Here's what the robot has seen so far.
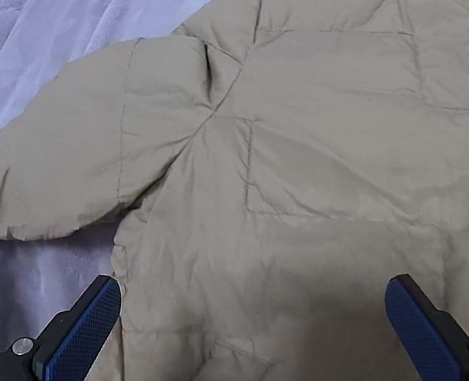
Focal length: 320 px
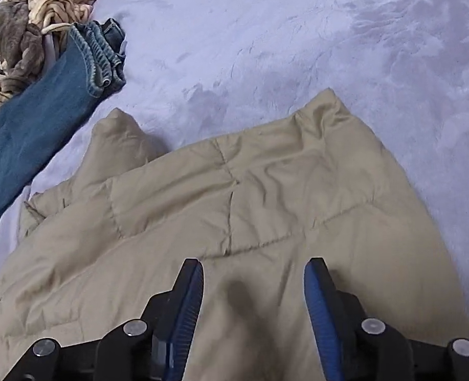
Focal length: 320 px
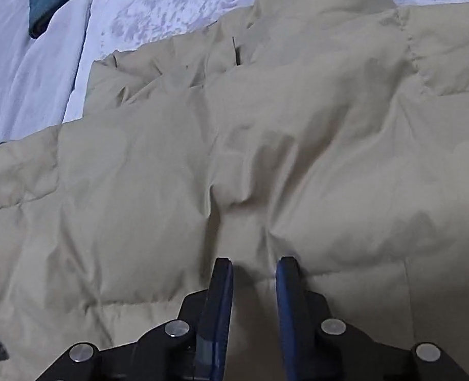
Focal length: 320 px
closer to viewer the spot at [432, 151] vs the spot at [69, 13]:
The spot at [432, 151].
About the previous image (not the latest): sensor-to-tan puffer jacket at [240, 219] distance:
19.3cm.
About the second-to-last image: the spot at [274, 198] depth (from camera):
19.3cm.
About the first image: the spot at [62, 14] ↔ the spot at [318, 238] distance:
49.3cm.
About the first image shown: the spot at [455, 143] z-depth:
14.4cm.
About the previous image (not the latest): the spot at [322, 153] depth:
19.7cm.
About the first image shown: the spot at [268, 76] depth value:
19.6cm.
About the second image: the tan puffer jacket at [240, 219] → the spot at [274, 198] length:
2.4cm.
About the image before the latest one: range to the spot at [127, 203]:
22.3cm.
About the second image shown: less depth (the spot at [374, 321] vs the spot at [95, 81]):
The spot at [374, 321].
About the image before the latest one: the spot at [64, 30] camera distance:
62.0cm.
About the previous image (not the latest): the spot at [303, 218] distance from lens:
17.9cm.
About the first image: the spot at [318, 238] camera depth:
15.5cm.
